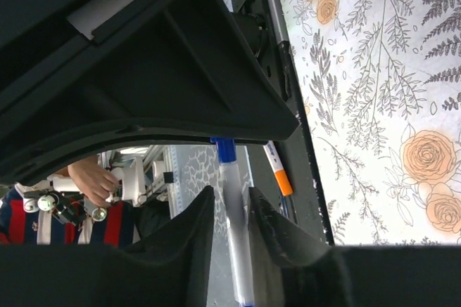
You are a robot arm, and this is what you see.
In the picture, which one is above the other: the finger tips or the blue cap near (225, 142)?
the blue cap near (225, 142)
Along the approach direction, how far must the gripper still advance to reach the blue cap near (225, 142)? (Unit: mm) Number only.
9
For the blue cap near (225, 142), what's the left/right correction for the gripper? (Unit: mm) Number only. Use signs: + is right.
-3
